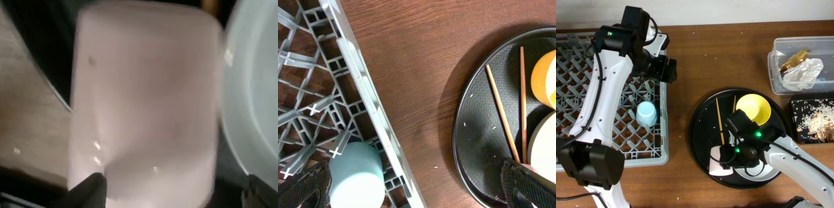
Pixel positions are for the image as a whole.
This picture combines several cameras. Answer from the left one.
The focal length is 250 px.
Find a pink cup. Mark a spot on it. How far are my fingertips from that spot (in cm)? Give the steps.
Where the fingertips would meet: pixel (172, 187), depth ≈ 9.5 cm
Pink cup: pixel (145, 104), depth ≈ 9.2 cm
Forward = object depth − fingertip depth = 9.2 − 9.5 = -0.3 cm
Right of the fingertips ≈ -1.0 cm
Down from the fingertips ≈ -3.2 cm
Straight-line distance = √(forward² + right² + down²) = √((-0.3)² + (-1.0)² + (-3.2)²) = 3.4 cm
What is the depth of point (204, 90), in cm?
9.8
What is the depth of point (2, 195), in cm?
25.1
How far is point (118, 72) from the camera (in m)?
0.091
